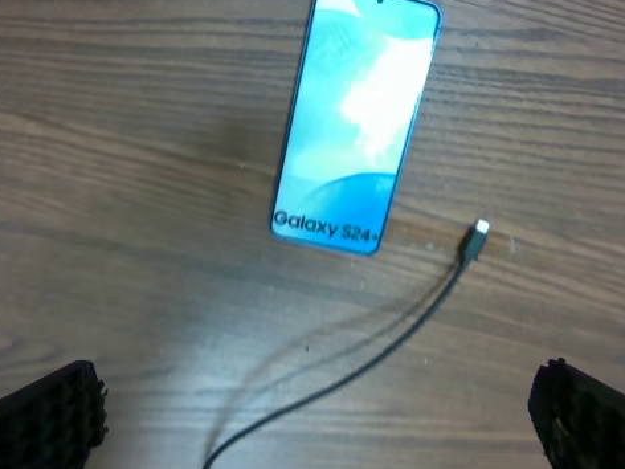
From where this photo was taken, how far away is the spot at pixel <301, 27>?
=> approximately 257 millimetres
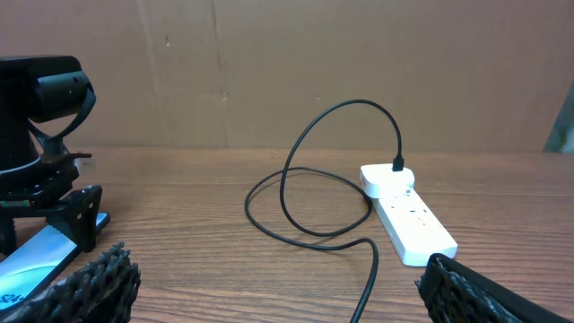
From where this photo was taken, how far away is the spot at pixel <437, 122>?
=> approximately 597 millimetres
